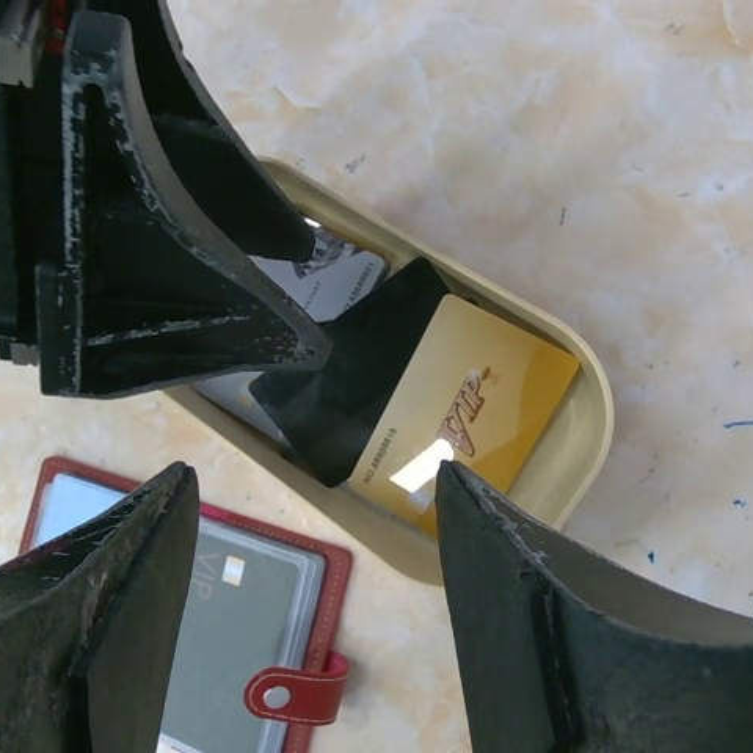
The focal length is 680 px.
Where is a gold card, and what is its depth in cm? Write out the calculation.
Pixel: (488, 377)
Opposite edges: (412, 521), (514, 326)
Size in pixels = √((514 − 412)² + (521 − 326)²) = 220 px
Real size ≈ 8.3 cm
Distance from the camera = focal length × real size ÷ size in pixels = 680 × 8.3 ÷ 220 = 25.7 cm
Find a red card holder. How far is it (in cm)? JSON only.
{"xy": [294, 697], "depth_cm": 25.0}
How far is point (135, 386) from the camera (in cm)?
19.8
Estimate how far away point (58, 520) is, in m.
0.32
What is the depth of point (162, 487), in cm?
12.3
